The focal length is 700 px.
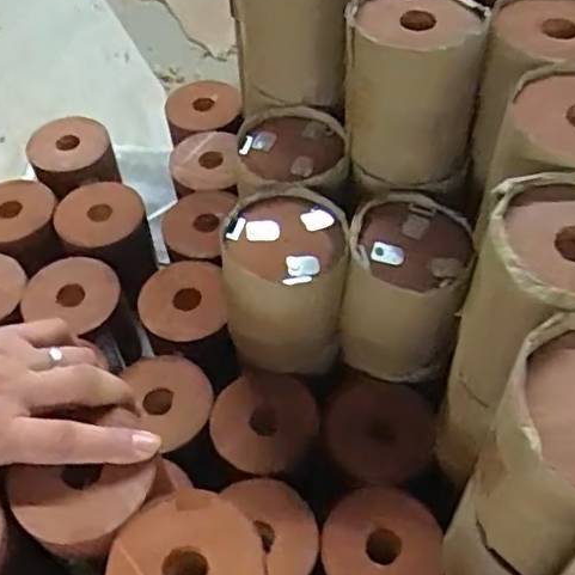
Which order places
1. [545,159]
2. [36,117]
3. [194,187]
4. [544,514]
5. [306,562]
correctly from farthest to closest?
[36,117], [194,187], [306,562], [545,159], [544,514]

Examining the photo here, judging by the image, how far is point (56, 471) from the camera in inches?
15.13

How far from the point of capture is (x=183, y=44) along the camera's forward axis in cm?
109.8

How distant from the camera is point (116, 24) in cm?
114.0

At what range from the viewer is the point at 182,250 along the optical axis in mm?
608

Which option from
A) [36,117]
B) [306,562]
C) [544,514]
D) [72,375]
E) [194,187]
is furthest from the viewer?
[36,117]

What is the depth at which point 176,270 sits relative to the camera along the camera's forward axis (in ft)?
1.943

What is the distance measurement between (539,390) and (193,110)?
51.4 cm

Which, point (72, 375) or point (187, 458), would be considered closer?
point (72, 375)

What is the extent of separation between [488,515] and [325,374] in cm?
20.3

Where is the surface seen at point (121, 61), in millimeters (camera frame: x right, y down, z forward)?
(-260, -353, 1096)

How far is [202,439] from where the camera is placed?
500 millimetres

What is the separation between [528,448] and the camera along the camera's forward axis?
266mm

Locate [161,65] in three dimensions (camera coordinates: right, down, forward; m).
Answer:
(-0.194, -0.344, 1.084)

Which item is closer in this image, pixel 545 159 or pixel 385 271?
pixel 545 159

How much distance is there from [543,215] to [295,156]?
220 millimetres

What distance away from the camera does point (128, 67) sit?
1.089 metres

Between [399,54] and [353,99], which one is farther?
[353,99]

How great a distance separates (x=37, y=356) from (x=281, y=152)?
22.6 centimetres

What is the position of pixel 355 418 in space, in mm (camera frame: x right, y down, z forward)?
(48, 93, 499)

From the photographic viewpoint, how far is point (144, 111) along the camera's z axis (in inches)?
39.89

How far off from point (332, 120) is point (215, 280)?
16.2 cm

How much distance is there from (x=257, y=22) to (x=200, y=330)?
238mm
